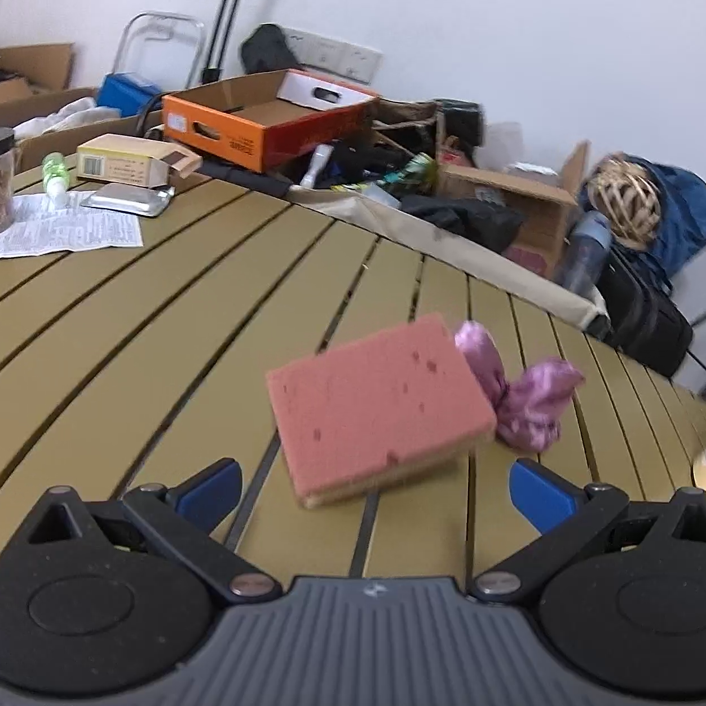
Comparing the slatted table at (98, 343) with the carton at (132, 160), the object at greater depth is the carton.
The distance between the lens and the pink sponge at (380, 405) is 20.4 cm.
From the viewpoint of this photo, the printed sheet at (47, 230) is 29.4 cm away.
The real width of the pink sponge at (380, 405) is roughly 10.1 cm.
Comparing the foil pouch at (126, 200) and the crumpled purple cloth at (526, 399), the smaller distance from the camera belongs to the crumpled purple cloth.
